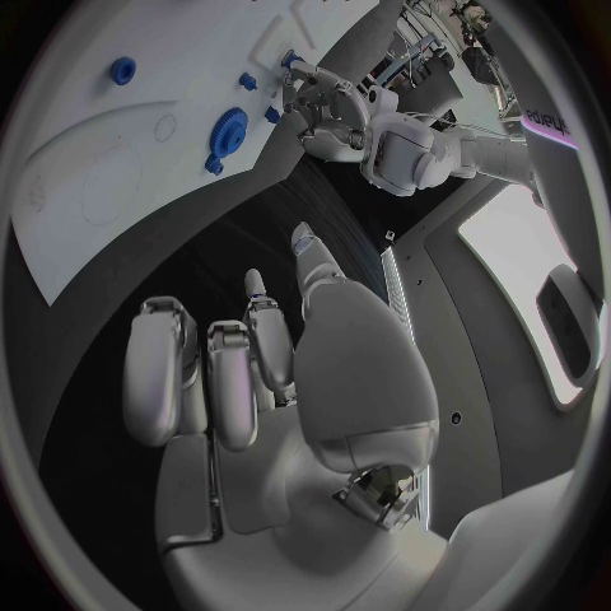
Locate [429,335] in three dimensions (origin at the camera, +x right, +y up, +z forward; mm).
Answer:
(1449, -271, 1602)

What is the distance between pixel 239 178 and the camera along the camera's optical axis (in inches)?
13.22

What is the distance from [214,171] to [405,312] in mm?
2352

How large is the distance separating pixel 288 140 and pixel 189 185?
0.34 metres

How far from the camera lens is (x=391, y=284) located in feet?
7.81

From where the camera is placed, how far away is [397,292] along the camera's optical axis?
2.24 meters

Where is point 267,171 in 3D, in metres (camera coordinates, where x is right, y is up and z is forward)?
(-0.098, 0.325, 0.455)

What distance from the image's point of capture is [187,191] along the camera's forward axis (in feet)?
0.62

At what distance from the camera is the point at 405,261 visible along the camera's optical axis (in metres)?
2.38

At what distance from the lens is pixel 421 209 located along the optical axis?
239.7cm

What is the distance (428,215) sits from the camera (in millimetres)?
2395

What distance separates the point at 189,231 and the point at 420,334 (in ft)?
7.15

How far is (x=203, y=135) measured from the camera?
14.3 centimetres

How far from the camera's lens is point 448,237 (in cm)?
190.9

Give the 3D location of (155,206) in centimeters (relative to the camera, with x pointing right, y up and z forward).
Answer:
(-17.2, 9.4, 14.9)
